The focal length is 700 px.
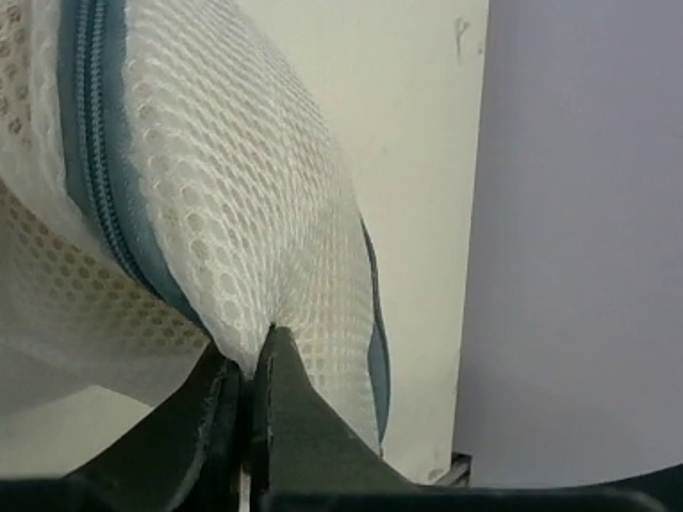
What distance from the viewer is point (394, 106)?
538 millimetres

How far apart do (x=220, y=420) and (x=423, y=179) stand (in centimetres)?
52.2

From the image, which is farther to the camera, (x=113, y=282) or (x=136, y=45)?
(x=113, y=282)

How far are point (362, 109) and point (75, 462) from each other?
305mm

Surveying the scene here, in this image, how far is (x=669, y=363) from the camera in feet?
2.34

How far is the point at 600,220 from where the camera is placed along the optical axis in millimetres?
742

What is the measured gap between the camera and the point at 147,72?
11.3cm

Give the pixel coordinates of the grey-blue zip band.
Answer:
[88,97]

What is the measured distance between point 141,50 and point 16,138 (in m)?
0.03

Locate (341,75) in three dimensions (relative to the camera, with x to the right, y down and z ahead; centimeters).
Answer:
(0.0, -11.8, 45.2)

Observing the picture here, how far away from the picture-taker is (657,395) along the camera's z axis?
71.6 centimetres

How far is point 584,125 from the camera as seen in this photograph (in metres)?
0.75

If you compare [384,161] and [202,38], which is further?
[384,161]

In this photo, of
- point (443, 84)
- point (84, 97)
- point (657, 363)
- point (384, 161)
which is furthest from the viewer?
point (657, 363)

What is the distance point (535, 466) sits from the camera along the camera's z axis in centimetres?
76.6

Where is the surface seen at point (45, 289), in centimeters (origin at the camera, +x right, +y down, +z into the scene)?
(-6.6, 0.8, 15.3)

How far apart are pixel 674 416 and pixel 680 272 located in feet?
0.47

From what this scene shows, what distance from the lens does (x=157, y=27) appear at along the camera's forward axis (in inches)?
4.63
